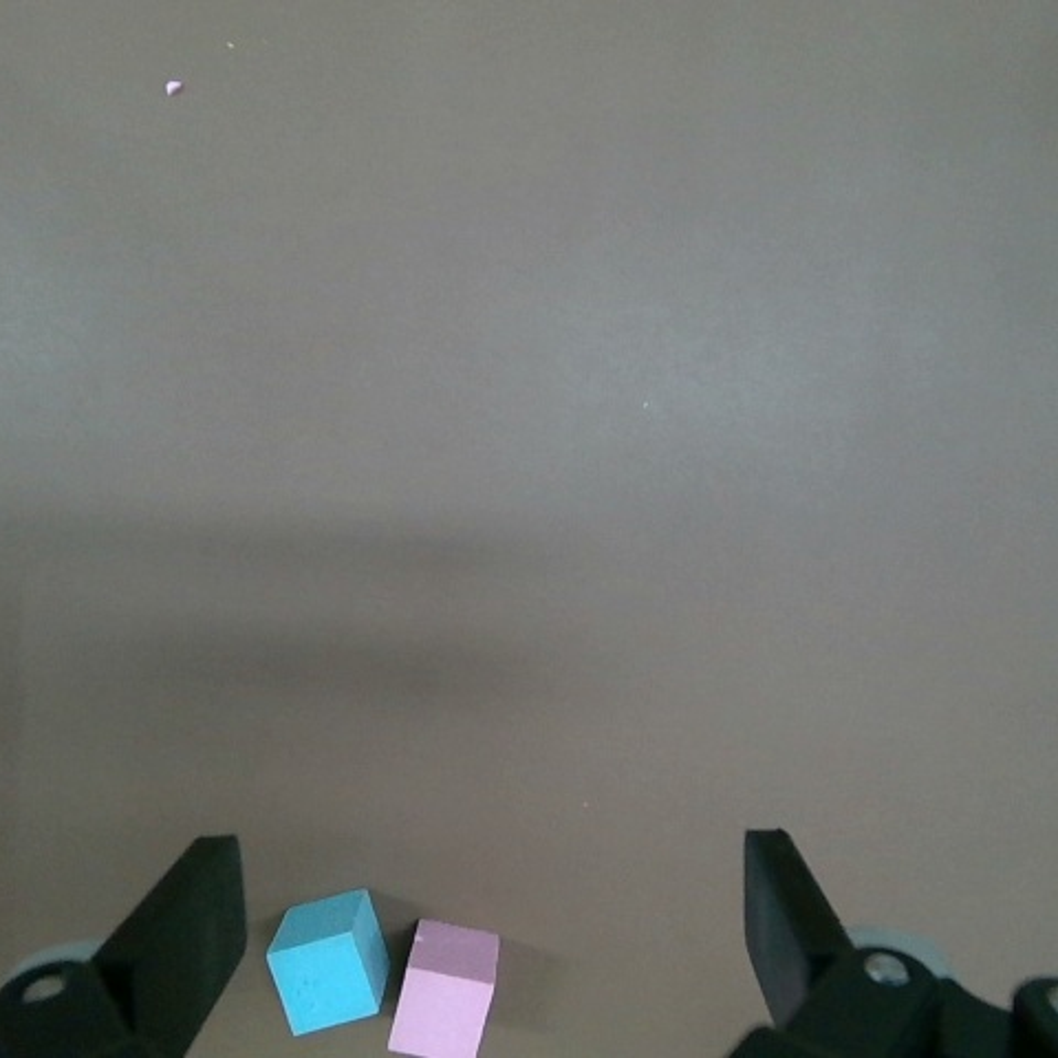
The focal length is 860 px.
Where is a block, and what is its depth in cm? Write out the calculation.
Location: (329, 959)
Edge pixels: (274, 976), (384, 947)
Apparent span = √((384 - 274)² + (976 - 947)²) = 114 px
True span ≈ 7.4 cm
Distance from the camera = focal length × true span / apparent span = 860 × 7.4 / 114 = 55.8 cm
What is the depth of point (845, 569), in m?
0.586
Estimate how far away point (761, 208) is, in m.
0.559
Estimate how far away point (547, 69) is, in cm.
54.8
